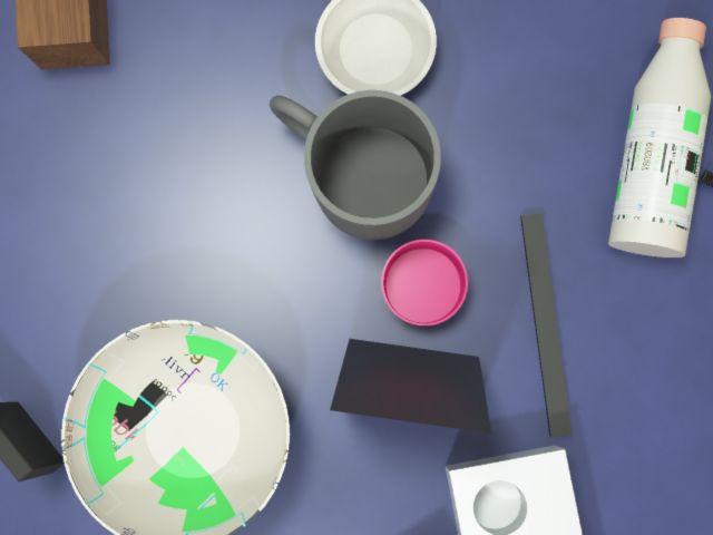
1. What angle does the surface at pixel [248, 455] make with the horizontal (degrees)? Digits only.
46
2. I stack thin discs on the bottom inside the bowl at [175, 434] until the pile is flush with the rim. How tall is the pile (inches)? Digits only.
2.6
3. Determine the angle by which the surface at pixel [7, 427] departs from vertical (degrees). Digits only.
1
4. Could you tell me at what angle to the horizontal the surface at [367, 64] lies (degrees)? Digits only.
0
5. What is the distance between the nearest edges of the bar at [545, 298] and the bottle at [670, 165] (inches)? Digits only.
1.6
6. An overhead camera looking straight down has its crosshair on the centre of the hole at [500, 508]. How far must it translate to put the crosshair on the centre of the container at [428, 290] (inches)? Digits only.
6.1
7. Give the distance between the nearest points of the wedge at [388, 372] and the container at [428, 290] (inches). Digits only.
0.7
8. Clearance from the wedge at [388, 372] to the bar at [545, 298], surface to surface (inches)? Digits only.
1.6
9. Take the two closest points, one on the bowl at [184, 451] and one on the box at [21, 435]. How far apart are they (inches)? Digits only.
0.7
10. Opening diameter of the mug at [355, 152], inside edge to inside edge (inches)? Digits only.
3.1
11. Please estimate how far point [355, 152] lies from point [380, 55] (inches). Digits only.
2.8
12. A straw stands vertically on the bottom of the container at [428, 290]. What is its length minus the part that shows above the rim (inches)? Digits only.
0.9
